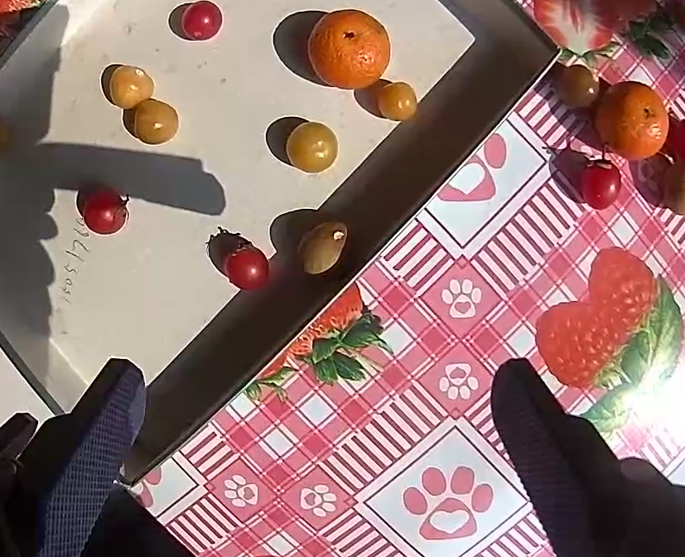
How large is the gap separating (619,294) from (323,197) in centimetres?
16.3

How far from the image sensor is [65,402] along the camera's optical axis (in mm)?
228

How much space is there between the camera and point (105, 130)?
0.791 ft

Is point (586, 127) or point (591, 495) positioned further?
point (586, 127)

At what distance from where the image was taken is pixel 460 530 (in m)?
0.250

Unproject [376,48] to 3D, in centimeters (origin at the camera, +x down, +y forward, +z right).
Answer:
(-10.0, 20.8, 1.6)

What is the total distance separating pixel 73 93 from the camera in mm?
240

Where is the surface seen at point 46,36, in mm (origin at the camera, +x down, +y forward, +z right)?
(-131, 224, -164)

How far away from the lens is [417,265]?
0.245 metres

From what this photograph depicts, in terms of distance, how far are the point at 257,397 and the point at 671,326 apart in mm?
227

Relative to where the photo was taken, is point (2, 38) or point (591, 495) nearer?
point (591, 495)

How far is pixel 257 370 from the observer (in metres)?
0.218

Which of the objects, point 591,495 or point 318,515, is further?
point 318,515

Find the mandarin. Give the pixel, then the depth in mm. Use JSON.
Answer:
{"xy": [632, 119], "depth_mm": 204}

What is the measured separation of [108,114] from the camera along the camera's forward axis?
24.0cm

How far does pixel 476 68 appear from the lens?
0.769 feet

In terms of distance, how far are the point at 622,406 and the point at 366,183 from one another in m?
0.184

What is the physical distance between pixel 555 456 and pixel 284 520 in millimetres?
205
